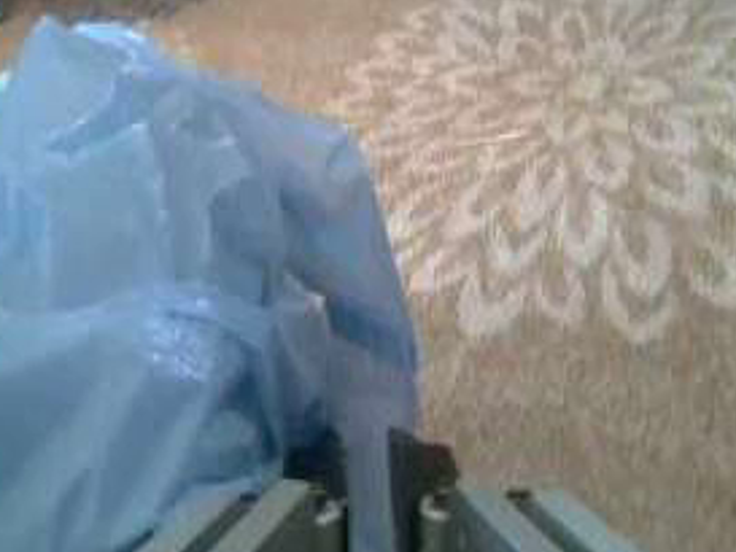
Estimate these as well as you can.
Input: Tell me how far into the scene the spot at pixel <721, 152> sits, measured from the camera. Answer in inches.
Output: 24.6 in
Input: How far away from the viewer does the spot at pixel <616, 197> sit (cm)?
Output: 62.1 cm
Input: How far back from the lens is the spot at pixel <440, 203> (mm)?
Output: 666 mm
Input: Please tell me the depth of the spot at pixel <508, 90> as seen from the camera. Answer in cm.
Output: 74.0 cm
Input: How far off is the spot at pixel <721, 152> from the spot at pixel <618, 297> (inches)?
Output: 5.2 in
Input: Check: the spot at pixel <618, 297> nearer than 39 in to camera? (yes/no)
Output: yes
